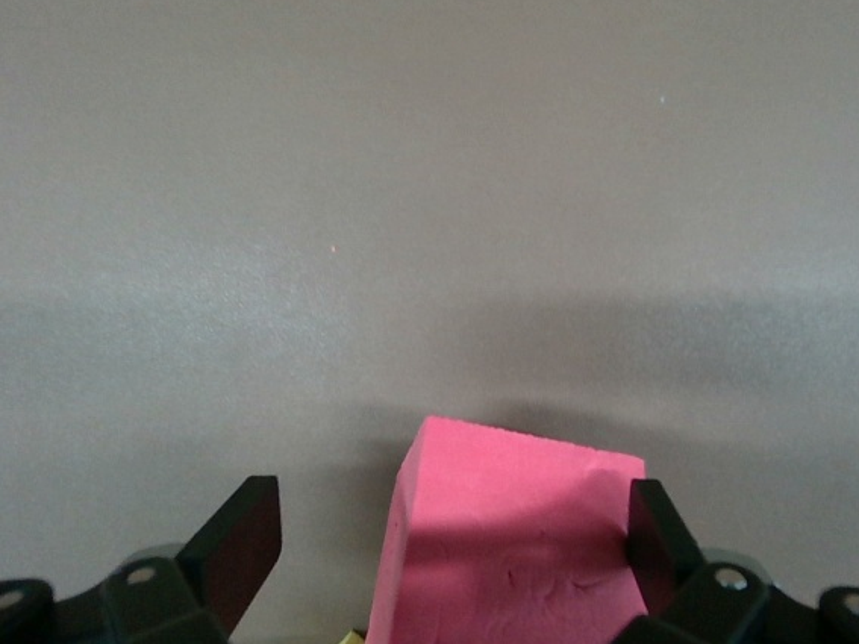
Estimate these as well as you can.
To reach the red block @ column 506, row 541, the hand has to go right.
